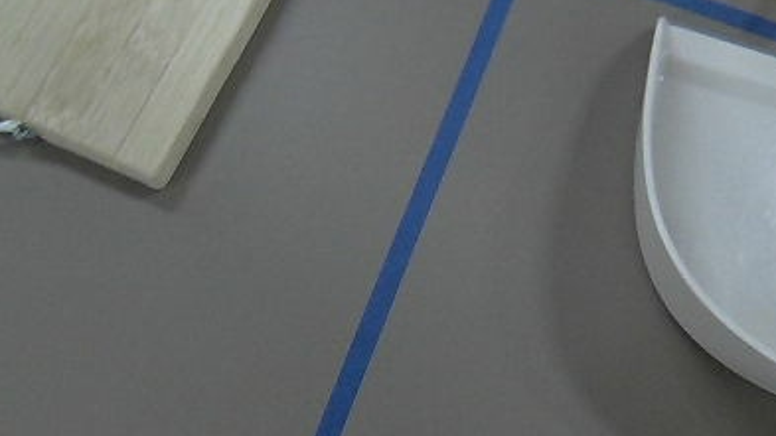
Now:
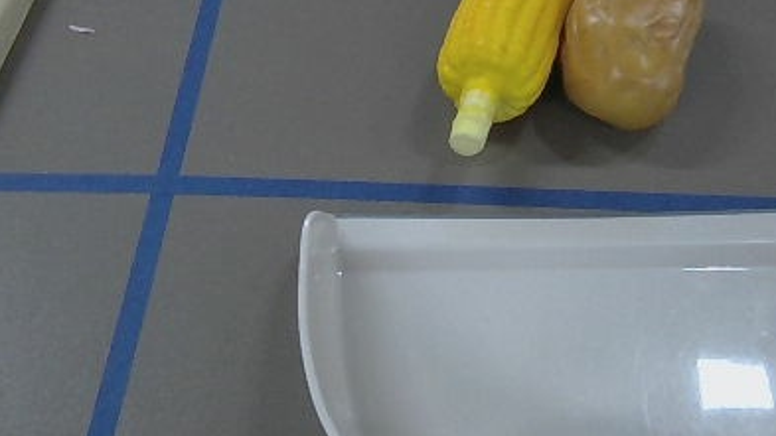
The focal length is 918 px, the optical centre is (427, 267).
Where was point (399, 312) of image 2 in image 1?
[702, 126]
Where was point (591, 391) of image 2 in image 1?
out of view
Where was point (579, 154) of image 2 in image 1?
out of view
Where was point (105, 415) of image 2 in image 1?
[446, 139]
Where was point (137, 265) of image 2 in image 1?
[489, 15]
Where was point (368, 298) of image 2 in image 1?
[678, 105]
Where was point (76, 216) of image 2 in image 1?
out of view
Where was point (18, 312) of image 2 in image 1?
[386, 28]
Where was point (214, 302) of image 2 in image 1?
[548, 69]
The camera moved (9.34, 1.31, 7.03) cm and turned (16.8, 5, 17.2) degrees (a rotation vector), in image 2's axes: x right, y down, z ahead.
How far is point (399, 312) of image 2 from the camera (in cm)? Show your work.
Match in image 1: (702, 126)
Lens distortion: small
With the camera's turn undone = (702, 126) rotated by (-16.8, -5, -17.2) degrees = (602, 332)
Shift in x = 602 − 399 = 203 px
Pixels from centre = 602 − 427 = 175 px
Depth = (focal length × move right − pixels from centre × move ahead) / shift = (918 × 9.34 − 175 × 7.03) / 203 = (8574.12 − 1230.25) / 203 = 7343.87 / 203 = 36.2 cm
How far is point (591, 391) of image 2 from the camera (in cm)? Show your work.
Match in image 1: out of view, so can't triangulate
Estimated depth ≈ 34.2 cm
